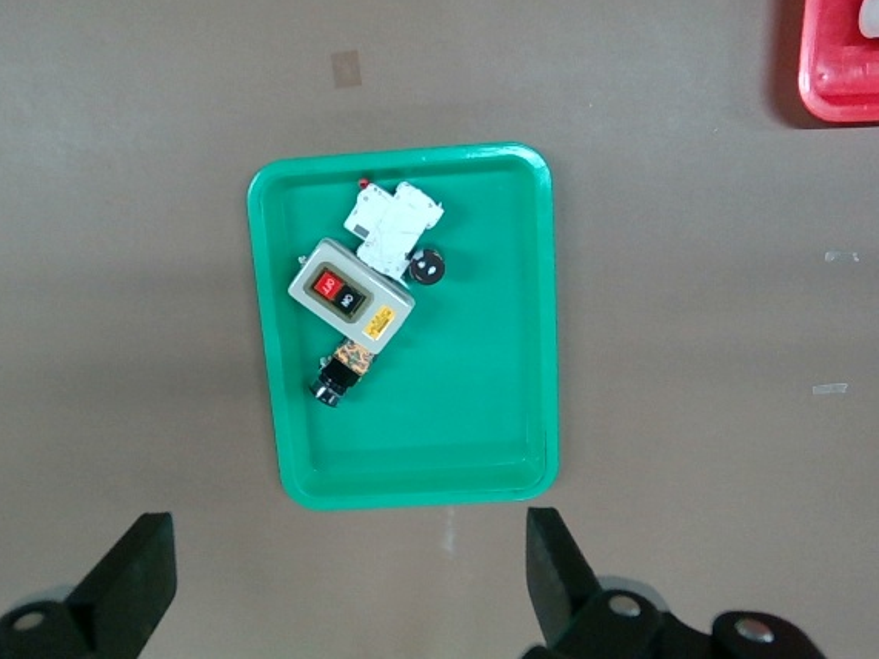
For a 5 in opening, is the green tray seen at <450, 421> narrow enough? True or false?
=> false
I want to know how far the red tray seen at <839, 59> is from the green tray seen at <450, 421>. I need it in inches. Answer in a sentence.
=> The distance from the red tray seen at <839, 59> to the green tray seen at <450, 421> is 18 in.
